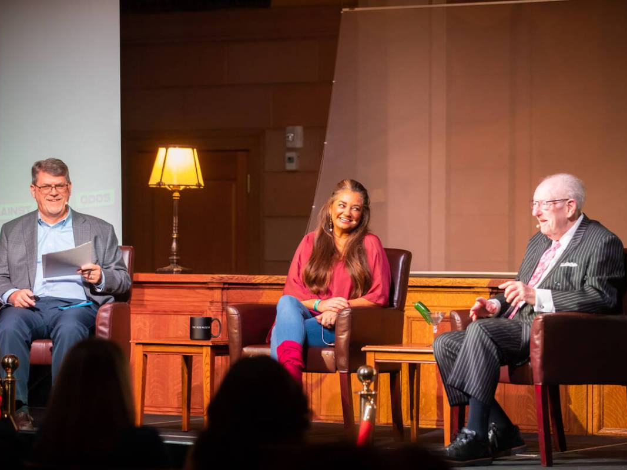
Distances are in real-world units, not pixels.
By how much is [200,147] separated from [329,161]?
15.3ft

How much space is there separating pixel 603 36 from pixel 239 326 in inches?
140

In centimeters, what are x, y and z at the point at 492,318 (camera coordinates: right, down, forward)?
(67, 31, 660)

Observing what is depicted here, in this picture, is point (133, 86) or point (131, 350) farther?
point (133, 86)

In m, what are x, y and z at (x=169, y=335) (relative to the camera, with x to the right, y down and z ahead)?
(-0.73, 0.51, 8.99)

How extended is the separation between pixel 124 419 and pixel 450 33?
812cm

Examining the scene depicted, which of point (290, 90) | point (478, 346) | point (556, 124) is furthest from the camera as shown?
point (290, 90)

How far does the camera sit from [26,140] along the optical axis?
10161 millimetres

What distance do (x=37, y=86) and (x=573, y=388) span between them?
155 inches

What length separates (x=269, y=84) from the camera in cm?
1403

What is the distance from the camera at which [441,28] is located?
10404mm

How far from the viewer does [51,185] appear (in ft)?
25.6

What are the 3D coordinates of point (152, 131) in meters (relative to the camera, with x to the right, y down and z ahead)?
(-1.33, -0.85, 14.57)

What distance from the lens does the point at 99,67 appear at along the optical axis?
1034 centimetres

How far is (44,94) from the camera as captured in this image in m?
10.3

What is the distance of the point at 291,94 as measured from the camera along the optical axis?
45.8ft

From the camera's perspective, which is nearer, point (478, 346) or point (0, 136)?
point (478, 346)

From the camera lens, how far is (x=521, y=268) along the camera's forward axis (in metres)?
7.21

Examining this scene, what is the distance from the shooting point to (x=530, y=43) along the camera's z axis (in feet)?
33.1

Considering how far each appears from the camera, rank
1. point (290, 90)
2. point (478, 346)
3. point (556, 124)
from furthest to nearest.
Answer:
point (290, 90) > point (556, 124) > point (478, 346)

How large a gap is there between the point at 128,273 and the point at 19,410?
5.29 ft

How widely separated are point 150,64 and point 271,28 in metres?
1.14

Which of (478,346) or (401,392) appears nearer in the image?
(478,346)
